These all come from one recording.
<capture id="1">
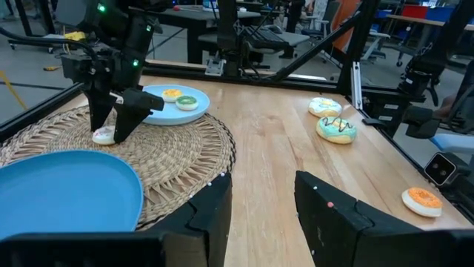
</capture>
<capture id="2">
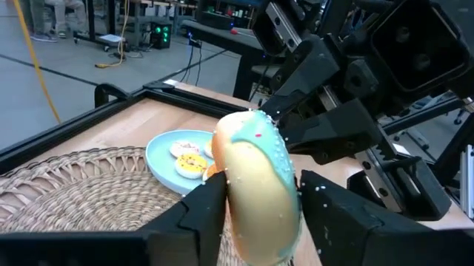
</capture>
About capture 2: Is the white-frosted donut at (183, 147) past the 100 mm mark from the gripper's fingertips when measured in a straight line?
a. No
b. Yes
b
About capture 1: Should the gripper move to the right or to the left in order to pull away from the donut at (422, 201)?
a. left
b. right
a
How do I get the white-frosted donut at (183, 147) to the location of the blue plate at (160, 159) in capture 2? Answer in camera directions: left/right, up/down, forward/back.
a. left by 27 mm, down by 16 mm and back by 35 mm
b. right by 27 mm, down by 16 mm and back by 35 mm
a
